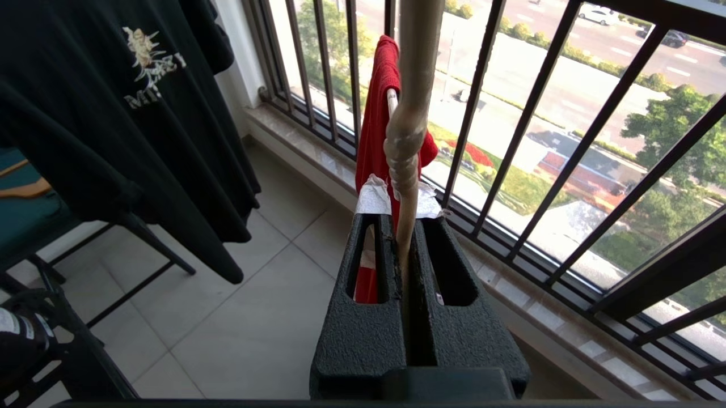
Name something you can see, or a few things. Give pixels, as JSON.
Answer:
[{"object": "garment", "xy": [375, 102]}, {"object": "hanger", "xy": [405, 141]}]

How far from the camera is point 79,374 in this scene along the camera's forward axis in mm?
391

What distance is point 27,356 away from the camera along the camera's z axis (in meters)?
0.378

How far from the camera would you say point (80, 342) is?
0.410m
